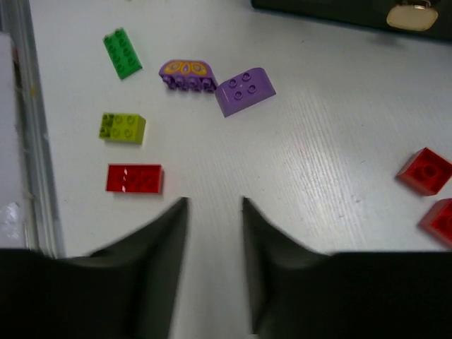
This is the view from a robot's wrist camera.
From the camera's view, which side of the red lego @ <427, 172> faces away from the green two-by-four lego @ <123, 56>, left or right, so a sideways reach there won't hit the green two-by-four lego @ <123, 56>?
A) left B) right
B)
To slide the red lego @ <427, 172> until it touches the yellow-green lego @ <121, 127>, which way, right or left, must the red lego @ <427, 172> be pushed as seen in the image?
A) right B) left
B)
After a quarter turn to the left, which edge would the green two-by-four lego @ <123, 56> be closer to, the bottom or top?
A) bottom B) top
A)
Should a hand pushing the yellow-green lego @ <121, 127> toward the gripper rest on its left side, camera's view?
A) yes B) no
A)
